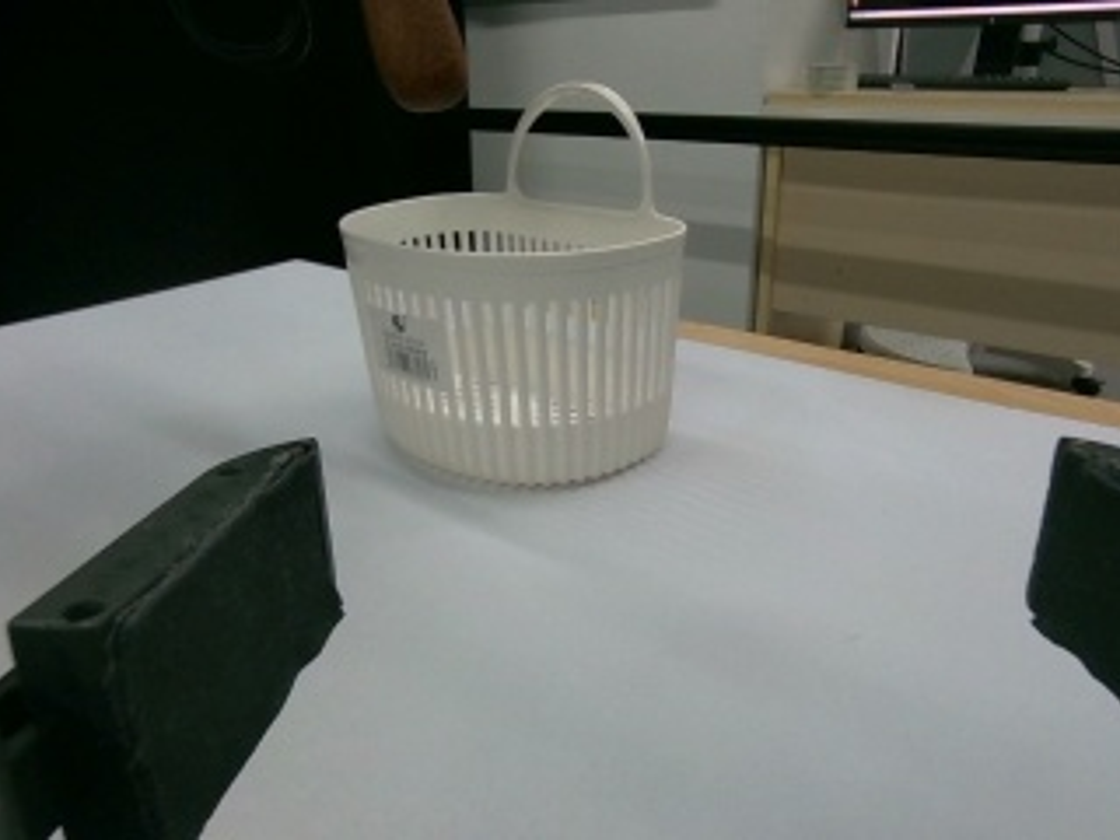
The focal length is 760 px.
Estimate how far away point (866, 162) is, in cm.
137.0
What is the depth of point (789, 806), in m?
0.182
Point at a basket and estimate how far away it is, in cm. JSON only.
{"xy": [516, 288], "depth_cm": 28.0}
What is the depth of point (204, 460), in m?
0.346
